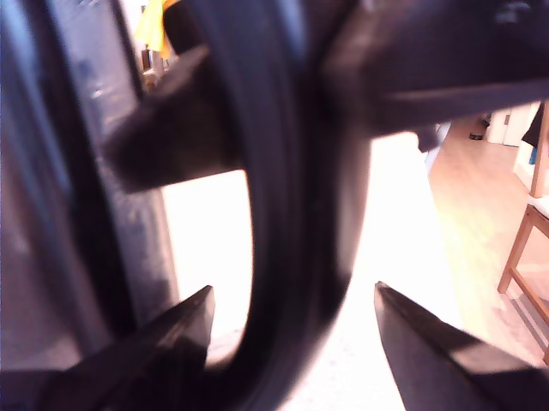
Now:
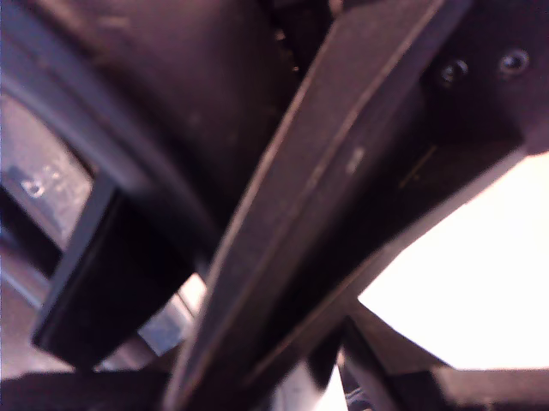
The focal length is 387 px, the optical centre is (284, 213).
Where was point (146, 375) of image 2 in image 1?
on the gripper
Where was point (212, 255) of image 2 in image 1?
moved
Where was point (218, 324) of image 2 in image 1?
on the gripper
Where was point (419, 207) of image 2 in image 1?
moved
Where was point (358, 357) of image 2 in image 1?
on the gripper
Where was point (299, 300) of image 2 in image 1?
on the gripper
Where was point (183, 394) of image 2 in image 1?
on the gripper
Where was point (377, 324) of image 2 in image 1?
on the gripper
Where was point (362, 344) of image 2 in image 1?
on the gripper
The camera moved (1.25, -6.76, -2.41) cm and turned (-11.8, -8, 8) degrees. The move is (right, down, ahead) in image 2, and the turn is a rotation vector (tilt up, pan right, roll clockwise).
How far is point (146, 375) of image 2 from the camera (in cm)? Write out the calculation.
In image 1: it moves with the camera, so can't triangulate
Depth by eye ~ 6.1 cm
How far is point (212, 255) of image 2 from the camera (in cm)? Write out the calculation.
In image 1: it moved, so can't triangulate
Depth by eye ~ 6.6 cm
